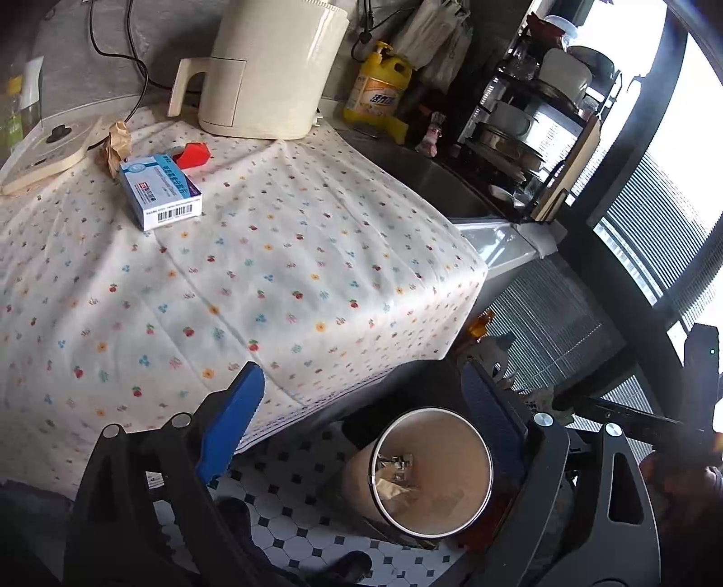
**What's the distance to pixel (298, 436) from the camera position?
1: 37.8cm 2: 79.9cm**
2

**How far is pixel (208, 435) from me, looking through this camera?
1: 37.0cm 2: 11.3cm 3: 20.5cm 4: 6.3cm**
4

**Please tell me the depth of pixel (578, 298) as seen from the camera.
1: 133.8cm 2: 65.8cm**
2

